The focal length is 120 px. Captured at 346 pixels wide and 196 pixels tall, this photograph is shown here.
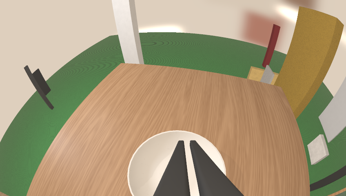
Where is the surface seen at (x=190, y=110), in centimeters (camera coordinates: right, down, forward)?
(4.9, 3.4, 33.9)

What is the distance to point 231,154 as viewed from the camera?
239 millimetres

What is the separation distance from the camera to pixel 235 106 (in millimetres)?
340

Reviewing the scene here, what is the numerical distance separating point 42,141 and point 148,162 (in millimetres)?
2225

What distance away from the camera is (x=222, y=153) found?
243 mm

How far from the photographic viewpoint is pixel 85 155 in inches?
9.36

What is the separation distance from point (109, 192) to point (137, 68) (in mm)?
470

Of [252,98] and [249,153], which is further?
[252,98]

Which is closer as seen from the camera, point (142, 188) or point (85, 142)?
point (142, 188)

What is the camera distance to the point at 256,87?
402mm

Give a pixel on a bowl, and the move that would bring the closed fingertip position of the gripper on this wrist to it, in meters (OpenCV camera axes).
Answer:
(158, 157), offset (-0.045, 0.076, 0.110)

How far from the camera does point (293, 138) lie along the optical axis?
233 millimetres

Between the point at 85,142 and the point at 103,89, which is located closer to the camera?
the point at 85,142

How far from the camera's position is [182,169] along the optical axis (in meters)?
0.07

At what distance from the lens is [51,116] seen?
1437 mm

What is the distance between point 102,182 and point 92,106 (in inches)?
10.34

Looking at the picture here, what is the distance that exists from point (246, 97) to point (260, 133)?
14.0cm

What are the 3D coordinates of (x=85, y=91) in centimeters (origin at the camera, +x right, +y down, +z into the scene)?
(-158.6, -12.3, 187.4)
